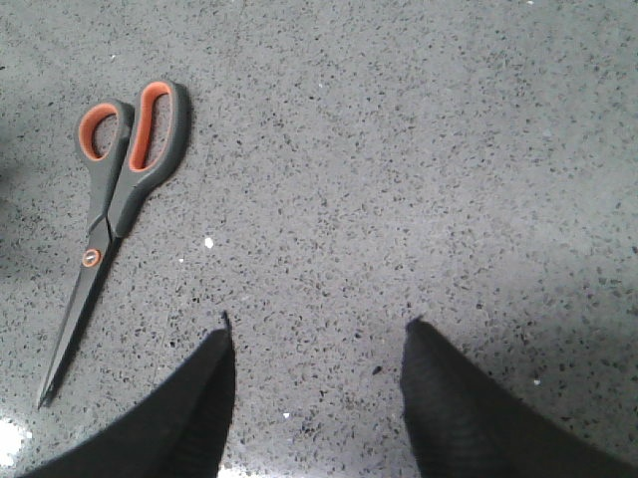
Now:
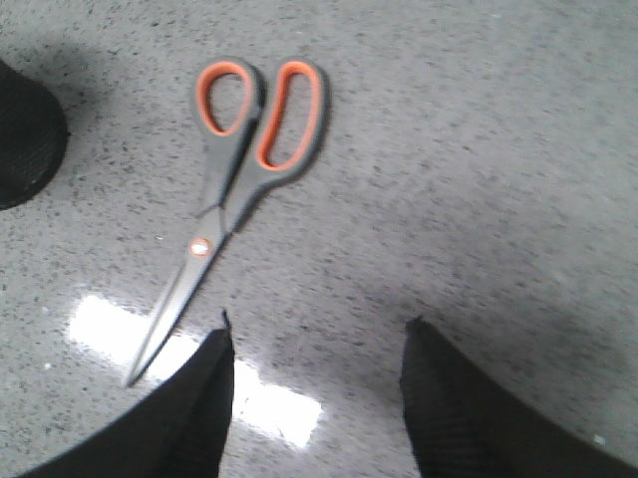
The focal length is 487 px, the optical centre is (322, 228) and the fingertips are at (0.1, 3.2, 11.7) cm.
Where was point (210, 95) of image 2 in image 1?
[95, 137]
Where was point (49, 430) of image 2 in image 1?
out of view
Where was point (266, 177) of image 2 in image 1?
[139, 178]
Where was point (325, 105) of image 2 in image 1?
[187, 108]
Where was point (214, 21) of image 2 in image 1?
[94, 83]
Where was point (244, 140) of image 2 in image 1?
[119, 157]
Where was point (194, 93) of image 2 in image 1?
[78, 138]
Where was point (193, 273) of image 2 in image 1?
[88, 282]
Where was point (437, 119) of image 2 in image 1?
[282, 85]
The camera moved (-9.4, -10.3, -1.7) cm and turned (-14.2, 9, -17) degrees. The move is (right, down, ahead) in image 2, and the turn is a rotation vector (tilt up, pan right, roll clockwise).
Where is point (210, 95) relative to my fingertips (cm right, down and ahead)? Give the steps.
Match in image 1: (95, 137)
Lens distortion: small
Corrected for the turn = (95, 137) rotated by (14.2, -9, 17) degrees = (29, -102)
Parallax in y = -102 - 95 = -197 px
Pixels from centre = -102 - 228 = -330 px
Depth = (focal length * move down - pixels from centre * move ahead) / parallax = (487 * (-10.3) - (-330) * (-1.7)) / (-197) = (-5016.1 - 561) / (-197) = -5577.1 / (-197) = 28.3 cm
Right of the camera = (x - centre x) * depth / focal length = (210 - 322) * 28.3 / 487 = -6.5 cm
Down from the camera = (y - centre y) * depth / focal length = (95 - 228) * 28.3 / 487 = -7.7 cm
From the fingertips = (right, down, depth) - fingertips = (-6.5, -7.7, 28.3) - (0.1, 3.2, 11.7) = (-6.6, -10.9, 16.6) cm
Between the fingers? no
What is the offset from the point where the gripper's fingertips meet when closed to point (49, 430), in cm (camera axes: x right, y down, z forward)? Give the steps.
Match in image 1: out of view, so can't triangulate
Depth by eye: about 25.5 cm
Right of the camera = (x - centre x) * depth / focal length = (49 - 322) * 25.5 / 487 = -14.3 cm
Down from the camera = (y - centre y) * depth / focal length = (430 - 228) * 25.5 / 487 = 10.6 cm
From the fingertips = (right, down, depth) - fingertips = (-14.3, 10.6, 25.5) - (0.1, 3.2, 11.7) = (-14.4, 7.4, 13.8) cm
Between the fingers? no
